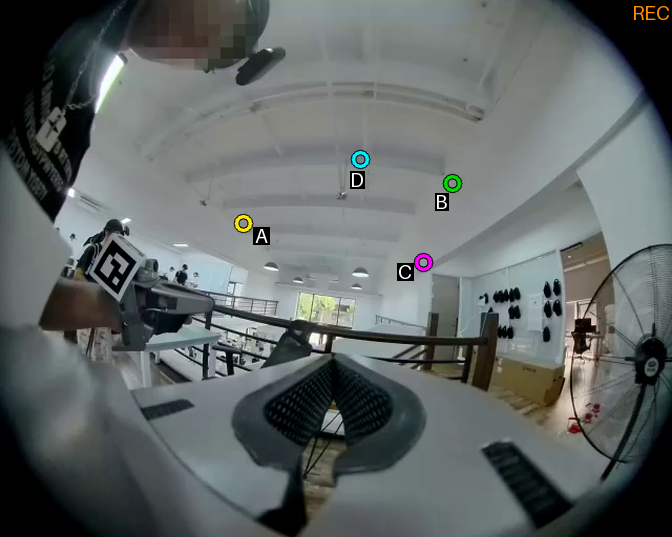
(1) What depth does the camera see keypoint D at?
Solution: Keypoint D is at a depth of 7.5 feet.
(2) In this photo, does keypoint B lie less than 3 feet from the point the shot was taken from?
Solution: No
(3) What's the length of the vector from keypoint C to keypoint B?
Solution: The estimated distance from keypoint B to keypoint C is 5.1 feet.
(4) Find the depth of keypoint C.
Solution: The estimated depth of keypoint C from the camera is 9.7 feet.
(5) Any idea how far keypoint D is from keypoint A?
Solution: From keypoint D to keypoint A it is 15.1 feet.
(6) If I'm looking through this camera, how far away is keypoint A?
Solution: The z-distance from the camera to keypoint A is 16.4 feet.
